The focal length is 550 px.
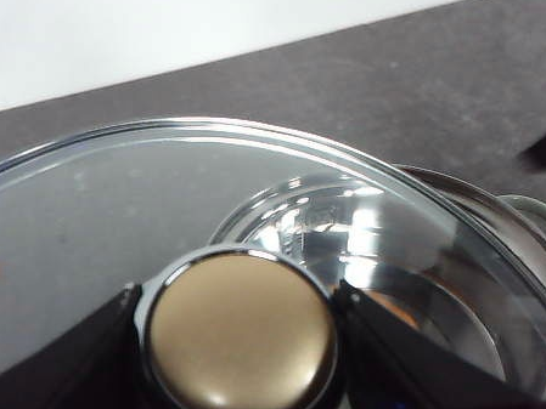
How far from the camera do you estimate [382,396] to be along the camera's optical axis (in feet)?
0.321

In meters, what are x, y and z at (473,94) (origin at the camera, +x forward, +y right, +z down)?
(0.728, 0.258, -0.143)

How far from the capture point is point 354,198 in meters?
0.191

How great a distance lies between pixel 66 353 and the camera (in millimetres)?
94

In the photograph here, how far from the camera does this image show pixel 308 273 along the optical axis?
0.385ft

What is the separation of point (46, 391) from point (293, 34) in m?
0.828

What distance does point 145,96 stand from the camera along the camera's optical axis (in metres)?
0.775

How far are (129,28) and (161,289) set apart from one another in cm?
72.7

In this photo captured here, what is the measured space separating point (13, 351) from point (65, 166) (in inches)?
2.73

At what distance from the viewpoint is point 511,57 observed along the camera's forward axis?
2.569ft

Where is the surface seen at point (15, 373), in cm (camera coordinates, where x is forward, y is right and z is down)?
(8.7, -4.1, 2.7)

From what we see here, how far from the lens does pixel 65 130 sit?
2.416 feet

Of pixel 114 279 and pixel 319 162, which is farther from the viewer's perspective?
pixel 319 162

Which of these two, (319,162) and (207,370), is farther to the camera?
(319,162)

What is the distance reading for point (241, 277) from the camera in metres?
0.114

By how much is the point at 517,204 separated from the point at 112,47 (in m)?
0.588

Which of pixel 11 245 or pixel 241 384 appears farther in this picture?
pixel 11 245

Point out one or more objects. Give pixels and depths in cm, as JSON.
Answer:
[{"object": "lid", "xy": [122, 249], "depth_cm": 16.9}]
